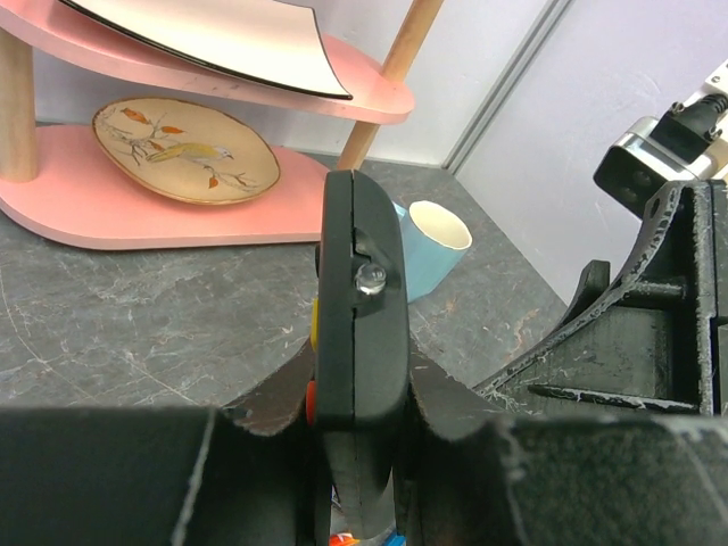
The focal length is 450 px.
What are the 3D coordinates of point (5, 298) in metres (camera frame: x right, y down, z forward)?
(-0.290, 0.019, 0.350)

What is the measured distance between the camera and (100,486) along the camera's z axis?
0.034 meters

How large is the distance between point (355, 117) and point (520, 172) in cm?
51.7

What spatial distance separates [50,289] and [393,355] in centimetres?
40.2

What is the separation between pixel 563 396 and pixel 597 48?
77.7 centimetres

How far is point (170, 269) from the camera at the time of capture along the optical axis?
0.441m

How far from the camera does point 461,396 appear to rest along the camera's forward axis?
3.21 inches

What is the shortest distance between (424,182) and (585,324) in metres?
0.720

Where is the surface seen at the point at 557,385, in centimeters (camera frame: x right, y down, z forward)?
(6.6, 3.9, 15.6)

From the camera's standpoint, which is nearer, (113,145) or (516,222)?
(113,145)

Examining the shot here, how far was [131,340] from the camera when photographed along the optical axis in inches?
14.62

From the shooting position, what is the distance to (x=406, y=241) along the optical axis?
50.0 cm

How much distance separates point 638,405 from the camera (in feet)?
0.470

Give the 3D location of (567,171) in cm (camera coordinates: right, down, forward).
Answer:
(34.6, -18.2, 78.3)

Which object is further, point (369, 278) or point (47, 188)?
point (47, 188)

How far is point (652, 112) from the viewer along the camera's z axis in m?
0.677

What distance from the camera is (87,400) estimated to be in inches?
12.79

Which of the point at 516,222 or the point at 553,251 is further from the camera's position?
the point at 516,222

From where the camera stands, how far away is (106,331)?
14.46 inches

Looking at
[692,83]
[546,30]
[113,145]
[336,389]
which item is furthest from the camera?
[546,30]

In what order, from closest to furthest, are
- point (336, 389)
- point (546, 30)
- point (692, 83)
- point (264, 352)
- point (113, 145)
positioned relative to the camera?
point (336, 389) → point (264, 352) → point (113, 145) → point (692, 83) → point (546, 30)

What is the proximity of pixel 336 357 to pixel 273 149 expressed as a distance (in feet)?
1.973

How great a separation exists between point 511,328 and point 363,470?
1.918 feet
